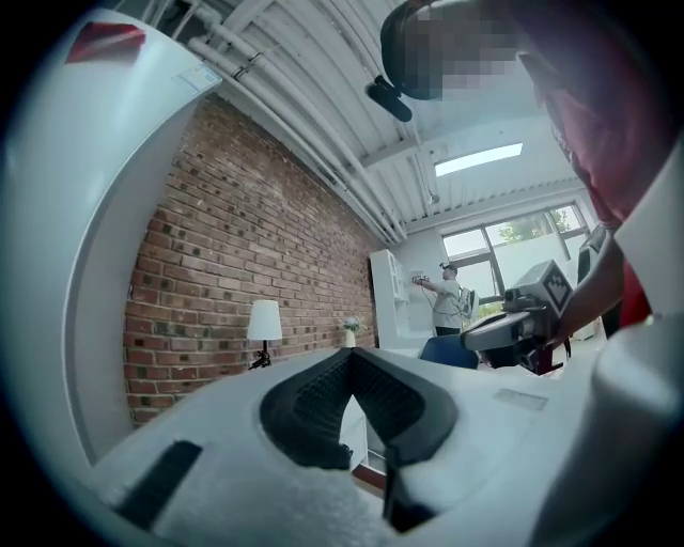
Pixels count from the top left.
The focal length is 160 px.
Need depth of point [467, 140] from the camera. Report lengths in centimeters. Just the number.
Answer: 146
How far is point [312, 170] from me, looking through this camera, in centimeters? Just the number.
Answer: 156
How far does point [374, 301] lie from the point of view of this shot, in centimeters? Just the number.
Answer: 216
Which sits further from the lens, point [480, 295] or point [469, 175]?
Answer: point [480, 295]
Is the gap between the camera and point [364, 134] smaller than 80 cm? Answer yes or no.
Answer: no
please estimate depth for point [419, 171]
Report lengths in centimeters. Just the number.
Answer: 203
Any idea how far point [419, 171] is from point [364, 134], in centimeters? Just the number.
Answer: 100
